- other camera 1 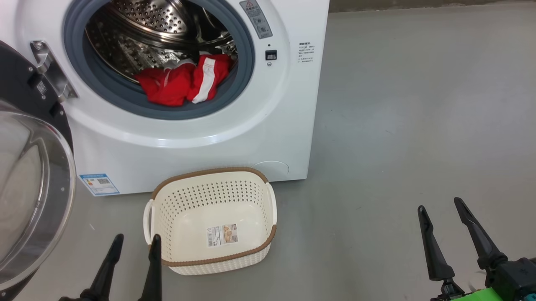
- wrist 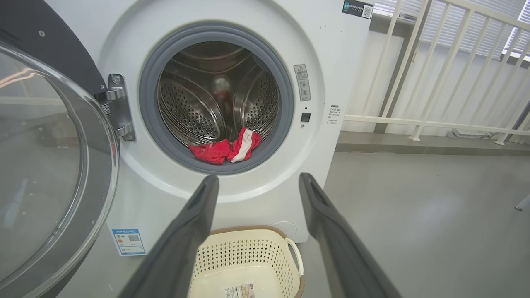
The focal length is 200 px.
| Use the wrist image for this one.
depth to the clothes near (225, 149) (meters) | 0.546 |
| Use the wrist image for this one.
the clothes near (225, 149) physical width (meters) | 0.056 |
